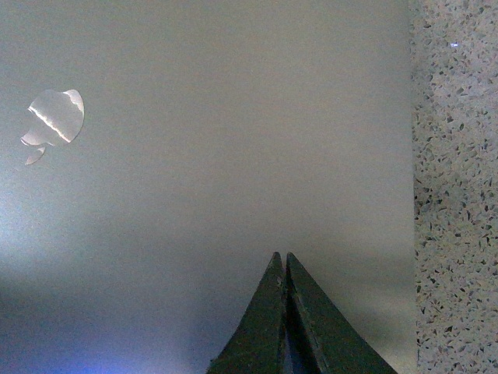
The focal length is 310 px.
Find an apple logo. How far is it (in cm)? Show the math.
Location: (66, 114)
Opposite edges: (30, 118), (83, 118)
Apparent size = 83 − 30 = 53 px
Actual size ≈ 2.1 cm
Depth = focal length × actual size / apparent size = 310 × 2.1 / 53 = 12.3 cm
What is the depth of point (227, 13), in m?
0.122
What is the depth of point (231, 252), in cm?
10.5
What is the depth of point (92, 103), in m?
0.116
